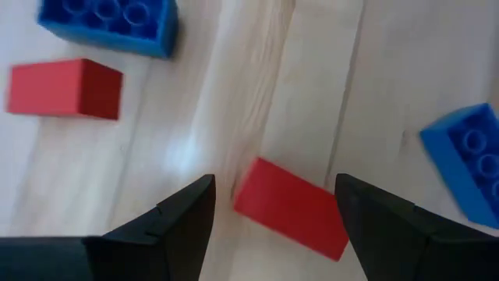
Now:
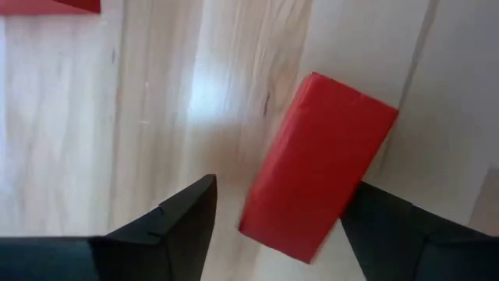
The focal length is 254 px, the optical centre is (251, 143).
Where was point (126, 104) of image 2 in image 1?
[128, 185]
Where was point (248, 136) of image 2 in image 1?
[222, 210]
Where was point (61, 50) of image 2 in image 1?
[81, 143]
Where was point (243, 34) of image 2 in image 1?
[221, 138]
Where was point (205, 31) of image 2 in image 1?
[194, 135]
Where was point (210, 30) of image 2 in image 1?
[197, 135]
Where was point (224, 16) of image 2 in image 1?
[207, 126]
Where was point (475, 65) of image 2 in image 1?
[369, 162]
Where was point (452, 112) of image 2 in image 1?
hidden
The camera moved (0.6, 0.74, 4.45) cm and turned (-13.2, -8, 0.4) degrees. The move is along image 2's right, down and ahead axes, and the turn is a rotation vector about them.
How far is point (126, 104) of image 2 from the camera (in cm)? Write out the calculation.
In image 1: (128, 185)
Lens distortion: small
Without the rotation = (128, 185) rotated by (13.2, 8, -0.4) degrees = (171, 126)
Parallax in x = 171 - 126 = 45 px
Pixels from centre = 171 - 251 = -80 px
Depth = (focal length × move right - pixels from centre × move ahead) / parallax = (254 × 0.6 - (-80) × 4.45) / 45 = (152.4 - (-356)) / 45 = 508.4 / 45 = 11.3 cm
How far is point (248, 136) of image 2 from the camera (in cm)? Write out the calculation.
In image 1: (222, 210)
Lens distortion: small
Without the rotation = (222, 210) rotated by (13.2, 8, -0.4) degrees = (258, 150)
Parallax in y = 150 - 136 = 14 px
Pixels from centre = 150 - 143 = 7 px
Depth = (focal length × move down - pixels from centre × move ahead) / parallax = (254 × 0.74 - 7 × 4.45) / 14 = (187.96 - 31.15) / 14 = 156.81 / 14 = 11.2 cm
